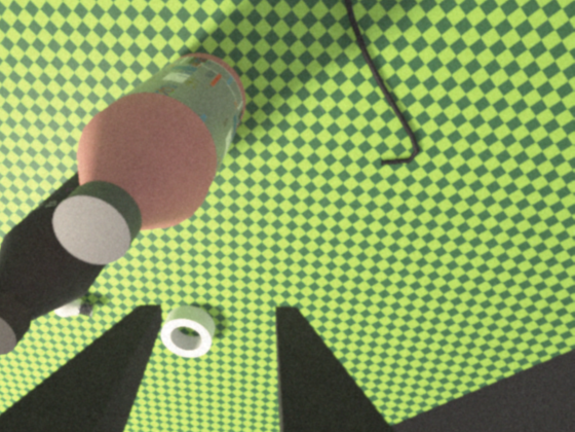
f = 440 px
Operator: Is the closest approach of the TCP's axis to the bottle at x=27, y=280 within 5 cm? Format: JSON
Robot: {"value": false}
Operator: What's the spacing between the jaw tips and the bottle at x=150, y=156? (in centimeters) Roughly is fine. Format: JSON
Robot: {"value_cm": 9}
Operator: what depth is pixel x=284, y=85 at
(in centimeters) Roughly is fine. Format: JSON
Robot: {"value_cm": 32}
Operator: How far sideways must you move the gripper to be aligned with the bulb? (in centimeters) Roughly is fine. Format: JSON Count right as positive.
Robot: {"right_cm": -16}
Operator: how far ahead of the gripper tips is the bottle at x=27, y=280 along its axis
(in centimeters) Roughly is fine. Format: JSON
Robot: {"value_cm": 10}
